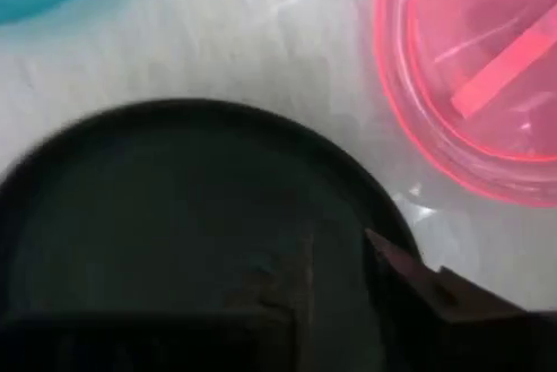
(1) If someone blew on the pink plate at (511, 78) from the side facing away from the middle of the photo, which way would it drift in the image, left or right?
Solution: left
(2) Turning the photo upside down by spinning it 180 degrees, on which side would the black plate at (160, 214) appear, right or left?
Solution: right
